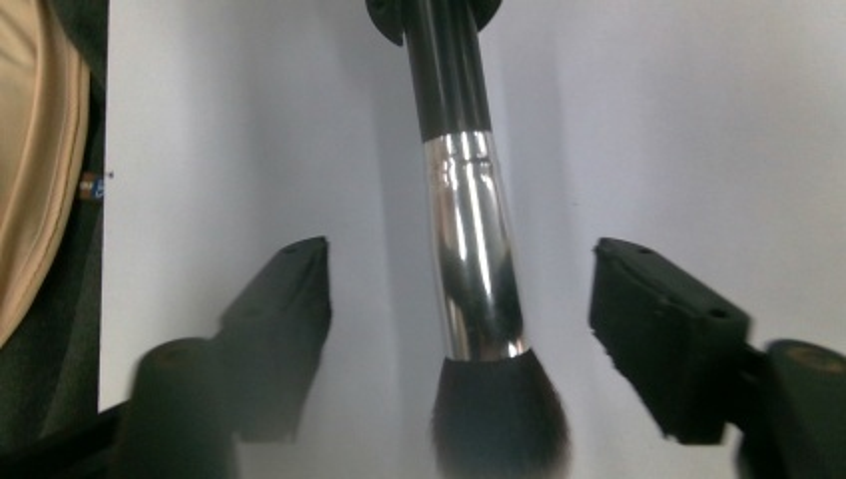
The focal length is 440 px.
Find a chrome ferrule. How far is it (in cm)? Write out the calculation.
Location: (473, 262)
Opposite edges: (453, 133), (489, 360)
Apparent size = sqrt((489 - 453)^2 + (360 - 133)^2) = 230 px
True size: about 5.0 cm
Distance from the camera = focal length * true size / apparent size = 440 * 5.0 / 230 = 9.6 cm
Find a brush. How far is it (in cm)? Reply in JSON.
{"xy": [497, 418], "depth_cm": 8.8}
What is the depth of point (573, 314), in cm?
15.4
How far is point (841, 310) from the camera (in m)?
0.153
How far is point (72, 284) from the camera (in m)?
0.213
